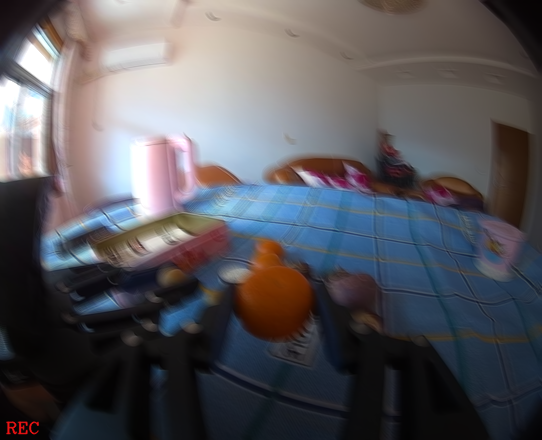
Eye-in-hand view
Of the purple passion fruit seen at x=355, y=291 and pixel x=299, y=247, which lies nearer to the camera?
Of the purple passion fruit seen at x=355, y=291 and pixel x=299, y=247, the camera is closer to the purple passion fruit seen at x=355, y=291.

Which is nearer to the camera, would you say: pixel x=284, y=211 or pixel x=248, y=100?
Weighing pixel x=284, y=211 against pixel x=248, y=100 for camera distance, the nearer is pixel x=284, y=211.

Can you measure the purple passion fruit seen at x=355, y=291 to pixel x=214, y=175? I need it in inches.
Pixel x=214, y=175 lies at a distance from the purple passion fruit seen at x=355, y=291 of about 51.9 inches.

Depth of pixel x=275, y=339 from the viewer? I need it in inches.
From the viewpoint of this photo, pixel x=275, y=339 is 3.9 inches away.

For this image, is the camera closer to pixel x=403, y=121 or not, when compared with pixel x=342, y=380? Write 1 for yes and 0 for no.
0

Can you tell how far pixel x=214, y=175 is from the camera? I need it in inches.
In camera coordinates, pixel x=214, y=175 has a depth of 51.8 inches.

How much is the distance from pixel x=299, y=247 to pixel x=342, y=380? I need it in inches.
The real-world distance between pixel x=299, y=247 and pixel x=342, y=380 is approximately 8.9 inches.

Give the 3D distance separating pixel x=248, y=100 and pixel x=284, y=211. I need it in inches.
Pixel x=284, y=211 lies at a distance from pixel x=248, y=100 of about 97.8 inches.

